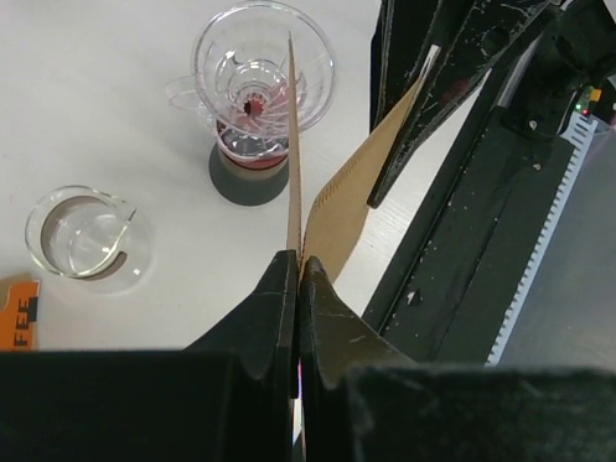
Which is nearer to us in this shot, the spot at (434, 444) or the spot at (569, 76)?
spot at (434, 444)
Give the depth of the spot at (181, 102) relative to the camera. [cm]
54.2
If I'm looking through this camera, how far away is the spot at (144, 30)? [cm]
55.0
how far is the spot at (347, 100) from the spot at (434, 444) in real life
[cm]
57.3
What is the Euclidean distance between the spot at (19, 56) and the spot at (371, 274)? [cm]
46.4
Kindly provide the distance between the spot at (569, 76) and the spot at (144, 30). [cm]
50.5
